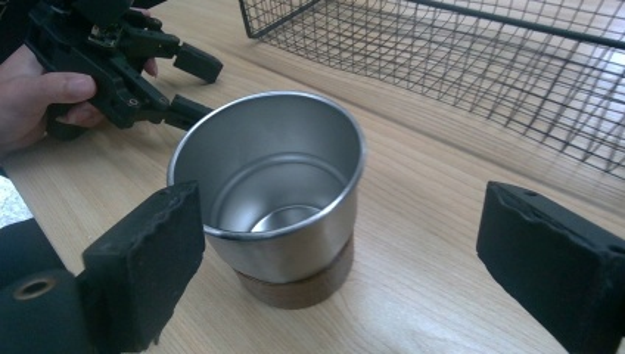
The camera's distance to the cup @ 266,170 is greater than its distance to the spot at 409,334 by 1 inch.
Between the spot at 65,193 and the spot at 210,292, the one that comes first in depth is the spot at 210,292.
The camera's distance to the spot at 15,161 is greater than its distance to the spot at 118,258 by 9 inches.
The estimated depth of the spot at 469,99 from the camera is 10 inches.
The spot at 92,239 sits 8 inches from the camera.
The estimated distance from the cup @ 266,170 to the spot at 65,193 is 7 inches.
